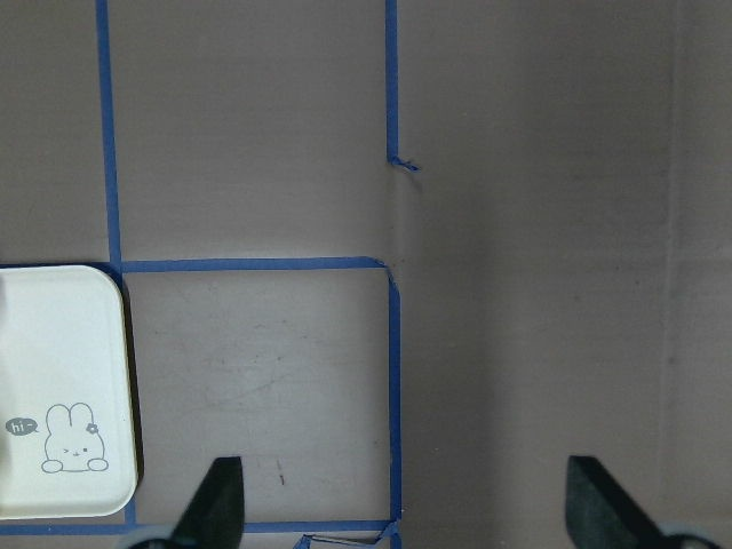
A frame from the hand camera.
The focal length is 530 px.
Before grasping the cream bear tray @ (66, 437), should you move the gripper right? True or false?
False.
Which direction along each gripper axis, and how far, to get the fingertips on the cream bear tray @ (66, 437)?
Left: 28.2 cm, down: 11.9 cm and forward: 30.1 cm.
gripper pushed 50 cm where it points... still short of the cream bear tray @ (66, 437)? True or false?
False.
